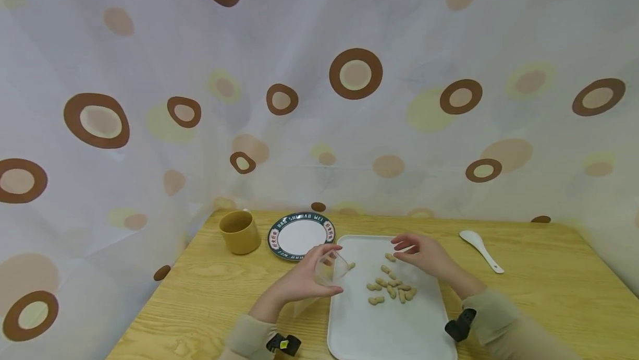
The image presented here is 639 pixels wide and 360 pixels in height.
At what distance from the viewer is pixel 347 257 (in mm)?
613

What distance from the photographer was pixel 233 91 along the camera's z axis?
0.536 metres

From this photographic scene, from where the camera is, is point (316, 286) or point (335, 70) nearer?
point (316, 286)

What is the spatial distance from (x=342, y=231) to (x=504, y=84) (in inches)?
19.68

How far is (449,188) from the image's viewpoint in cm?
63.7

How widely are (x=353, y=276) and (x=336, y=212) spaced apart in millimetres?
229

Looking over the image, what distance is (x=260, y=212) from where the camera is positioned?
2.557ft

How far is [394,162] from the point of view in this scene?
614mm

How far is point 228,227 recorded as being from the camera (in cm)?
61.1

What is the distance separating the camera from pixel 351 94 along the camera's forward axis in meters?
0.520

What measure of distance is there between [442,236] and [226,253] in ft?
1.806

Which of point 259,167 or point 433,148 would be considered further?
point 259,167

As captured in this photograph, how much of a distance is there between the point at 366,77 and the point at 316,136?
0.175 m

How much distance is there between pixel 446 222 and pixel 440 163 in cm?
21.0

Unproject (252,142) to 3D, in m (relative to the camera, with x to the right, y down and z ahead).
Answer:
(-0.165, -0.101, 0.631)

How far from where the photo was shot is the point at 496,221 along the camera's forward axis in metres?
0.680

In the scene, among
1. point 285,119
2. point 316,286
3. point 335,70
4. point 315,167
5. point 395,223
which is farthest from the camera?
point 395,223

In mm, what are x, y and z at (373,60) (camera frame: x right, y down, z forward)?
(99, -243, 475)

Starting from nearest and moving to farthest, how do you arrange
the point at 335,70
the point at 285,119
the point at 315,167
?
1. the point at 335,70
2. the point at 285,119
3. the point at 315,167

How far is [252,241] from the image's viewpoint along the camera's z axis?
64.1 cm

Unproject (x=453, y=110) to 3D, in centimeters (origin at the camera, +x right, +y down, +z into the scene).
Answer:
(26.6, -15.2, 51.3)

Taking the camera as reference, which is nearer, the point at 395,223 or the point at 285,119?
the point at 285,119

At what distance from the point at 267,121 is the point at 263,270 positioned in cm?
38.3
